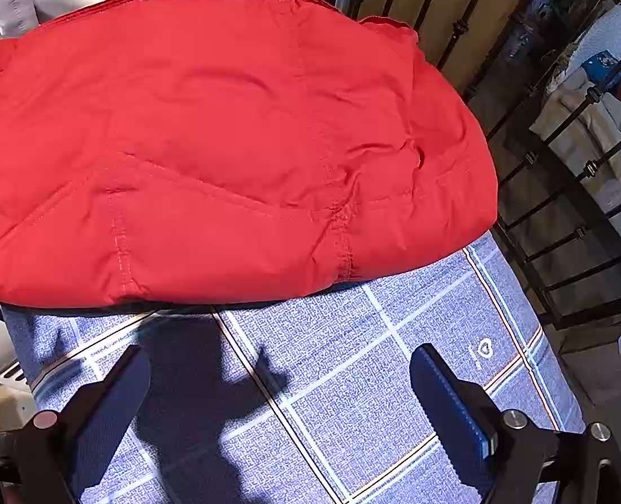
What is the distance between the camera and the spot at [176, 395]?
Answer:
330 mm
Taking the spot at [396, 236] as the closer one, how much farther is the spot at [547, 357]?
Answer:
200 mm
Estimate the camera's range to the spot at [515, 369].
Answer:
413 mm
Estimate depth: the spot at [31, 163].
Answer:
174 mm
